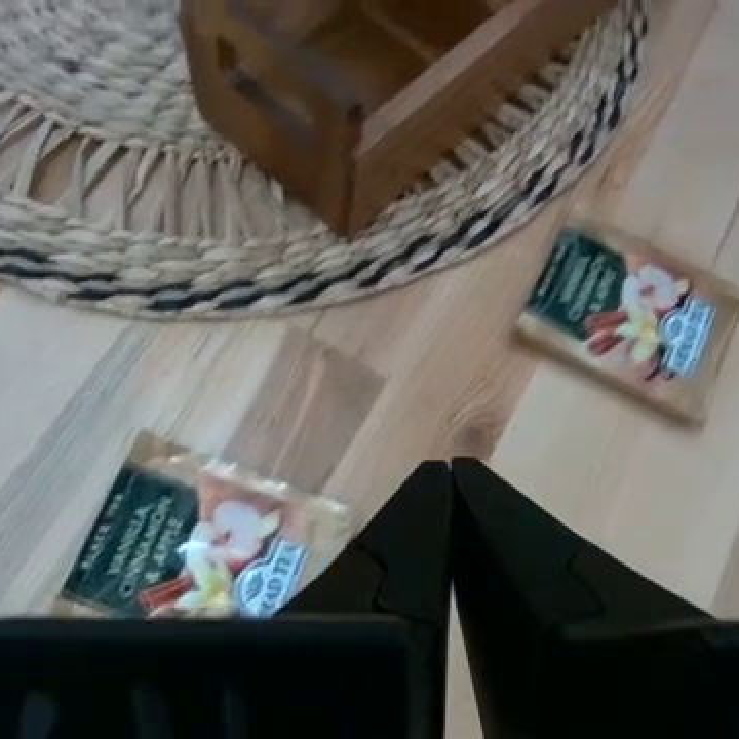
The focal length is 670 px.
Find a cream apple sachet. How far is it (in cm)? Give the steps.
Position in the image: (631, 315)
Opposite edges: (543, 272), (720, 358)
Apparent span = sqrt((720 - 543)^2 + (358 - 272)^2) = 197 px
Physical span ≈ 7.3 cm
Depth = focal length * physical span / apparent span = 670 * 7.3 / 197 = 24.8 cm
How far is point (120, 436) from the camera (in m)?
0.215
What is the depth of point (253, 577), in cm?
20.3
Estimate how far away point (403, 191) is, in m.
0.252
